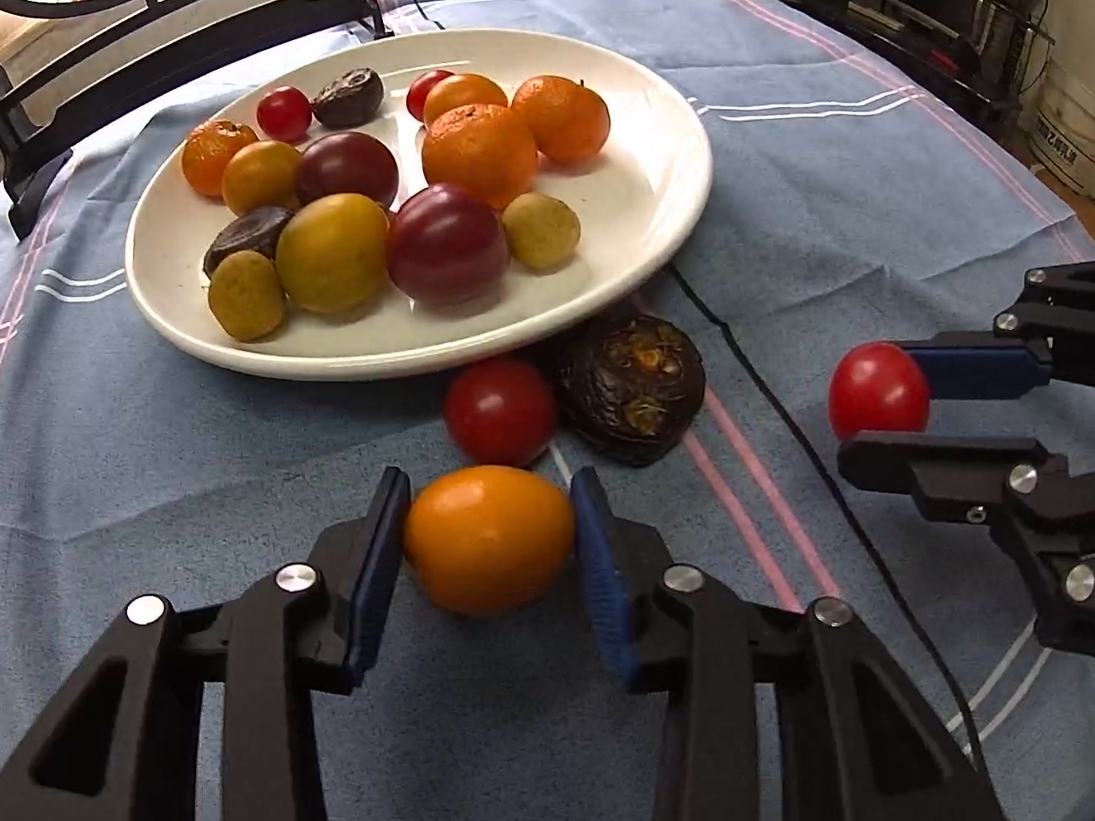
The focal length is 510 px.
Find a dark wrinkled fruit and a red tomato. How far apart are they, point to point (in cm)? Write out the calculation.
Dark wrinkled fruit: pixel (630, 381), depth ≈ 12.7 cm
Red tomato: pixel (497, 404), depth ≈ 12.6 cm
Gap across the image ≈ 3.5 cm
Depth gap = 12.7 − 12.6 = 0.1 cm
Total distance = √(gap across the image² + depth gap²) = √(3.5² + 0.1²) = 3.5 cm
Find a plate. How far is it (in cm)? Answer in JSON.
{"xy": [640, 198], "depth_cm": 19.3}
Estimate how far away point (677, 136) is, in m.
0.192
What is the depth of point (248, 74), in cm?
37.5
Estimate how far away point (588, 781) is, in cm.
8.6
